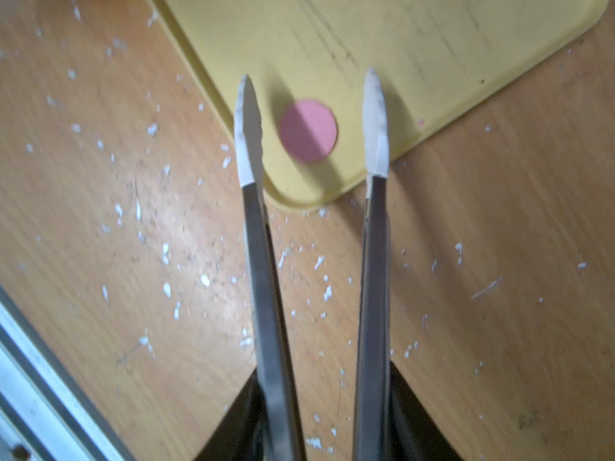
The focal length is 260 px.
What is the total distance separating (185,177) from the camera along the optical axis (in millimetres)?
197

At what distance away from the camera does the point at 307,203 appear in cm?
19.8

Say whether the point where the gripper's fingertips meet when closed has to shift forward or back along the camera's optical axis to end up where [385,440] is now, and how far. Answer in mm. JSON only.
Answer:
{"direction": "back", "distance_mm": 27}

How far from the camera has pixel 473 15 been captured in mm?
193

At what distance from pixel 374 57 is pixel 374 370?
0.20m

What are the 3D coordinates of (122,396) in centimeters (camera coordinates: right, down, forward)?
(-14.2, 11.9, 20.6)

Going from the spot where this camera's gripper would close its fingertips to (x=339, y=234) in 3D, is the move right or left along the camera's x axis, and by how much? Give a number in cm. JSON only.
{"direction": "right", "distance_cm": 2.1}

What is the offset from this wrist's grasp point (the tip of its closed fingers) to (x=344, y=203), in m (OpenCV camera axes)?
(0.024, -0.069, 0.105)

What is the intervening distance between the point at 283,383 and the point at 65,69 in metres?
0.25

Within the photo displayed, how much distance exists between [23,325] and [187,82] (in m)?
0.21

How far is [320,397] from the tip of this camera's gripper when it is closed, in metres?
0.14

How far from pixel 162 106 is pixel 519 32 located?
280mm

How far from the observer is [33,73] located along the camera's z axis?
0.623 feet

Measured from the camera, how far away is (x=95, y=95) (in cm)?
19.2

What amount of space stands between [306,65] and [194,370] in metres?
0.23

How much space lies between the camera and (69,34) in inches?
7.43

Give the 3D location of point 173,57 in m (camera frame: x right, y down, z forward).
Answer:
(-0.097, -0.118, 0.191)

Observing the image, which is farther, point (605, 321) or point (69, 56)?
point (605, 321)

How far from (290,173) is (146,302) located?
0.14 m

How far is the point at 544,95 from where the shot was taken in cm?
20.0

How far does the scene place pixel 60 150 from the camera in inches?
7.63

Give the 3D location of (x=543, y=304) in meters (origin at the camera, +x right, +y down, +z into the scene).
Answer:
(0.199, 0.058, 0.210)

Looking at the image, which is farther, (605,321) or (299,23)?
(605,321)

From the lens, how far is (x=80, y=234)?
19.8 cm
